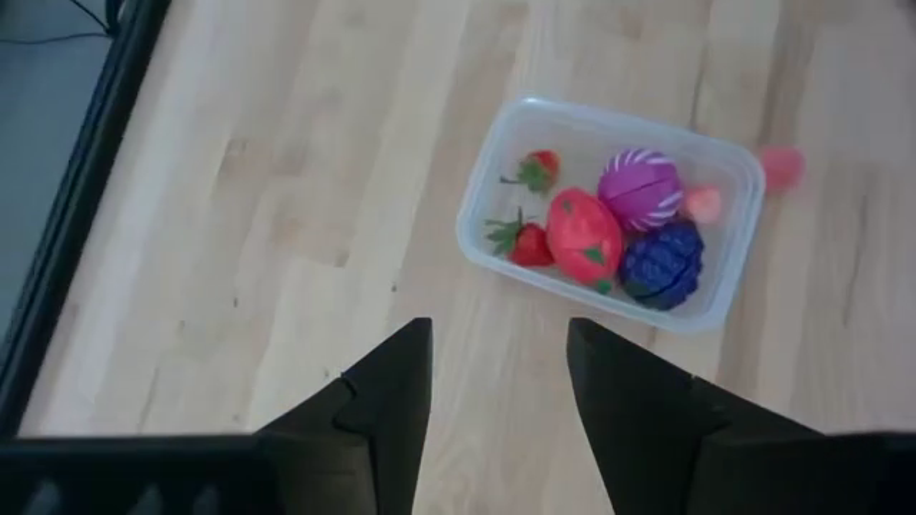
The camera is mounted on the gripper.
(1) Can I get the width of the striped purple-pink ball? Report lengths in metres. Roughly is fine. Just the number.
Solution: 0.05
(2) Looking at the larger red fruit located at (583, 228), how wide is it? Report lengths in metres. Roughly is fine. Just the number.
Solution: 0.05
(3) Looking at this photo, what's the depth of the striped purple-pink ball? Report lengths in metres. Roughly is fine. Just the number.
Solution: 0.29
